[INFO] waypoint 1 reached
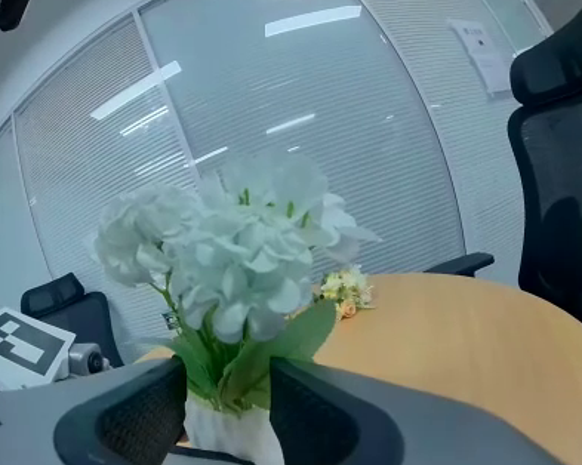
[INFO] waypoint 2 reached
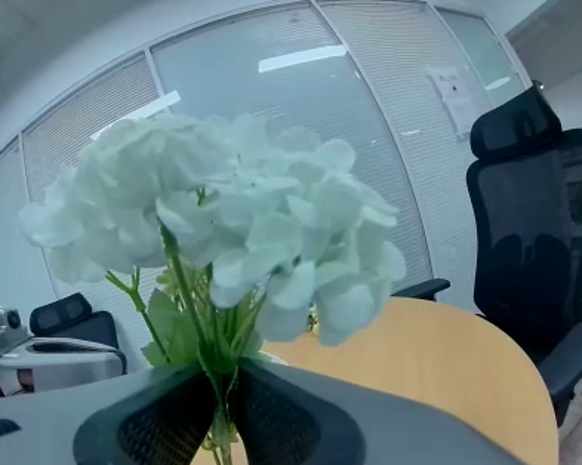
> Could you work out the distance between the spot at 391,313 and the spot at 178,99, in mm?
1339 millimetres
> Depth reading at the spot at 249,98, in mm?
1065 millimetres
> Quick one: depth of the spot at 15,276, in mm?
744 millimetres
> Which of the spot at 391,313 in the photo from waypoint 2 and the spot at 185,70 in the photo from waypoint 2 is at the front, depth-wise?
The spot at 391,313 in the photo from waypoint 2
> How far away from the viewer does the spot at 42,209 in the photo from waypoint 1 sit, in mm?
761 millimetres
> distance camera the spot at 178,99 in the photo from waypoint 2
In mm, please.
995 millimetres
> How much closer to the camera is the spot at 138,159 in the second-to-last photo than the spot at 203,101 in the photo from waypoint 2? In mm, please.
192 millimetres
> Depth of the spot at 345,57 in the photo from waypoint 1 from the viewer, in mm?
909 millimetres
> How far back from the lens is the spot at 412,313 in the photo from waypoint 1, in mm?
461 millimetres
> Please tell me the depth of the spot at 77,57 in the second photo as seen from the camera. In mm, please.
843 millimetres
